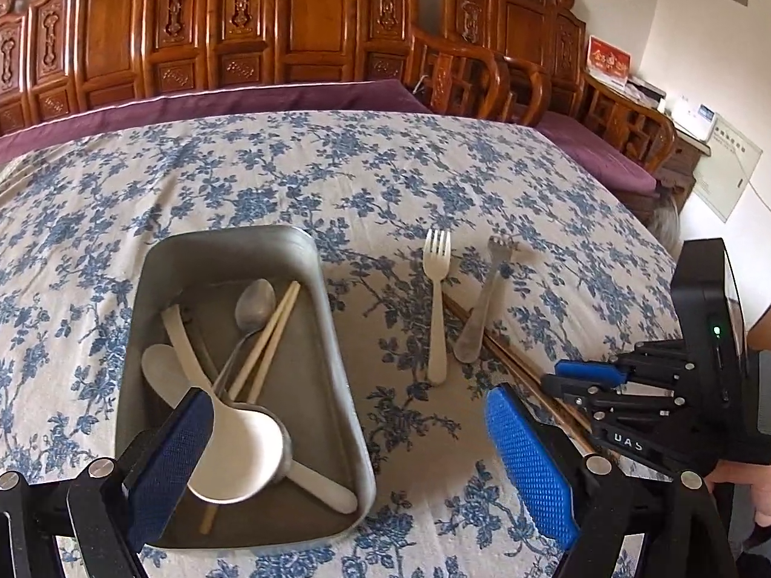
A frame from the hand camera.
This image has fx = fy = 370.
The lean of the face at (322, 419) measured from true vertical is 89 degrees.
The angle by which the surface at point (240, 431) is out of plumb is 75 degrees.
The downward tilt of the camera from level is 45 degrees.
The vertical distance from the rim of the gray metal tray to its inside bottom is 0.05 metres.
